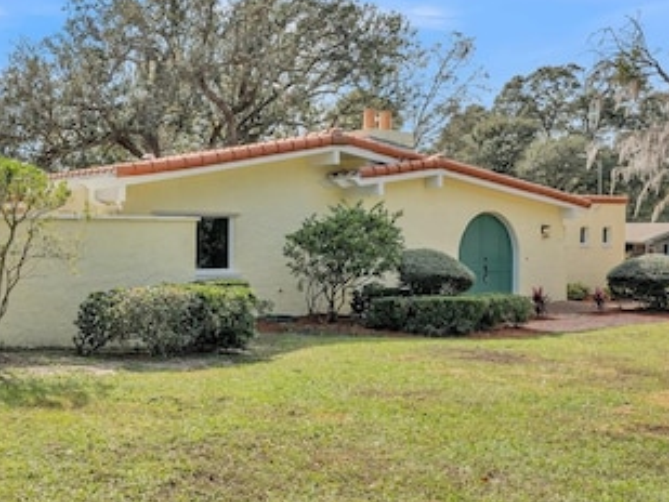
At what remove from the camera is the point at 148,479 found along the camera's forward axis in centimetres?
524

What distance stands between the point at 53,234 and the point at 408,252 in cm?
824

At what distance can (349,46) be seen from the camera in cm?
3145

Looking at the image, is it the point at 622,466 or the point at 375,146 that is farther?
the point at 375,146

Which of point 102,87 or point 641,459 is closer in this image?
point 641,459

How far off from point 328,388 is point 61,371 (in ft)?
11.1

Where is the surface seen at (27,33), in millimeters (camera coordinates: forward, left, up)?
(28484, 12192, 8700)

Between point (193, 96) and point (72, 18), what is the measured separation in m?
5.86

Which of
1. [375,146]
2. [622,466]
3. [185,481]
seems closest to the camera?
[185,481]

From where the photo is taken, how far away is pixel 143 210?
1511 centimetres

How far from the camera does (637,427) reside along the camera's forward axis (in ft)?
25.9

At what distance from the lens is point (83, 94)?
2781 cm

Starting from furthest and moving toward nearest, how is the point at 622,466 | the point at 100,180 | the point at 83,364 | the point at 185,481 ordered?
the point at 100,180
the point at 83,364
the point at 622,466
the point at 185,481

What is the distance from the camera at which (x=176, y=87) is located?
28.3m

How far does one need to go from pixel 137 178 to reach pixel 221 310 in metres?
4.30

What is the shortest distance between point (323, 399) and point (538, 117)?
57.4 meters

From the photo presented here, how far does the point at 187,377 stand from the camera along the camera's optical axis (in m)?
9.13

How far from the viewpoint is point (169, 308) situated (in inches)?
429

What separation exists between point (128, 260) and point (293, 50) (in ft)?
64.1

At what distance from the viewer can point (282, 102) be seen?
31.2 meters

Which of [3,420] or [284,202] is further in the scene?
[284,202]

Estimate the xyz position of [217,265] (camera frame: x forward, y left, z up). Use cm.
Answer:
(1627, 256, -31)

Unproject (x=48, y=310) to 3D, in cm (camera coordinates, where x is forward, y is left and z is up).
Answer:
(1184, 468, -98)
